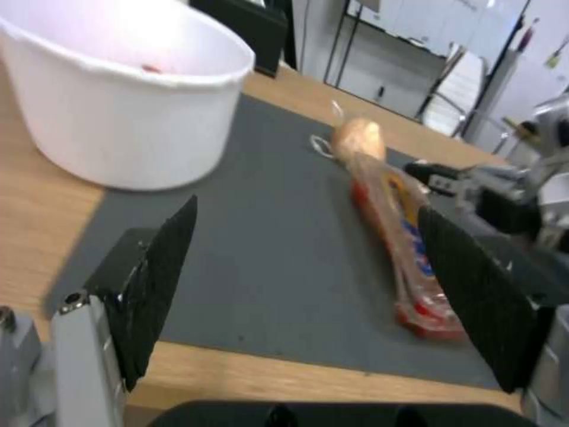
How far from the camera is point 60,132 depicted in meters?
0.221

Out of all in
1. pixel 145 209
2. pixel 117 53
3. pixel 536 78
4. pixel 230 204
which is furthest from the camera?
pixel 536 78

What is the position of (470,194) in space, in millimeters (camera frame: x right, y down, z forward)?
(190, -15, 292)

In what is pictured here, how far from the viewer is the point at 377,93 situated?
121.85 inches

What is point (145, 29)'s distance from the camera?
1.200ft

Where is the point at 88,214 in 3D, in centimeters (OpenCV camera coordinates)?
(-15.5, 0.0, 22.7)

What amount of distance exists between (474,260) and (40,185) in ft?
0.965

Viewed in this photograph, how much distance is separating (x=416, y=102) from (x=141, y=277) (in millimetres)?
3546

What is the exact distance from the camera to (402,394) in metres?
0.216

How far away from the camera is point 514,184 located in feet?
0.878

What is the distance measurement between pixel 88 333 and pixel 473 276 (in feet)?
0.351

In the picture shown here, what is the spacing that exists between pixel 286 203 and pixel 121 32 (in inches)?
10.25

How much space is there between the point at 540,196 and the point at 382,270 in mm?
146

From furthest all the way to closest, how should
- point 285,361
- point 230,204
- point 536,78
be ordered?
point 536,78
point 230,204
point 285,361

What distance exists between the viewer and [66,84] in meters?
0.197

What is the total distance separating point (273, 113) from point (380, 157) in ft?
0.613

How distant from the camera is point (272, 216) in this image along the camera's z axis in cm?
30.6

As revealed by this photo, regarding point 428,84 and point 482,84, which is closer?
point 482,84

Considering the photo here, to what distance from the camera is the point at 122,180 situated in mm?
246

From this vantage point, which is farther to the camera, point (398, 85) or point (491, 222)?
point (398, 85)

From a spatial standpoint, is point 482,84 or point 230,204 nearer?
point 230,204

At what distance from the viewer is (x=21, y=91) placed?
21.6 cm

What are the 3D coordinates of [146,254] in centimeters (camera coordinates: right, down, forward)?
(-4.1, 0.9, 8.5)
